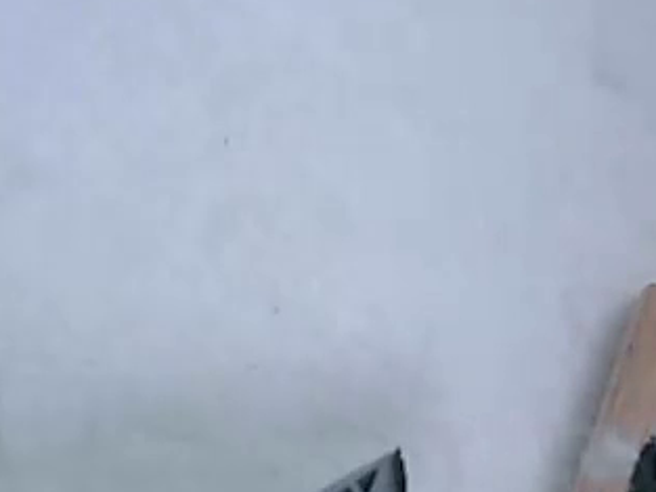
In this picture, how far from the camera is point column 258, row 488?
15.1cm

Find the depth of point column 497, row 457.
15.1cm

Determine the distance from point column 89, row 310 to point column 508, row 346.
6.8cm

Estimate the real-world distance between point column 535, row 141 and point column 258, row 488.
7.4cm

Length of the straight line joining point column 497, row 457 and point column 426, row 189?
4.6cm

